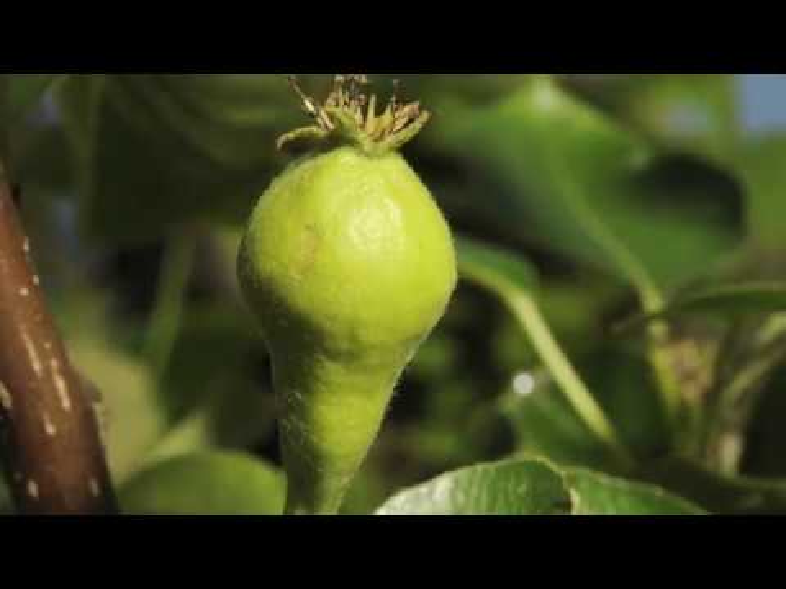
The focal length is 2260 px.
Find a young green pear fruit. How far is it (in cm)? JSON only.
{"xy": [344, 287], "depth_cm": 19.7}
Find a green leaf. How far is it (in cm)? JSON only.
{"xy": [534, 493], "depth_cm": 22.7}
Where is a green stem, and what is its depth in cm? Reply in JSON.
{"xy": [567, 375], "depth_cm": 30.6}
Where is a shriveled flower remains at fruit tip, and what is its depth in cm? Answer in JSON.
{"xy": [357, 116], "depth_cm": 20.1}
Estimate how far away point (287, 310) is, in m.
0.201
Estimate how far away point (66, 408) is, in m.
0.220
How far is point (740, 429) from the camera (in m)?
0.304
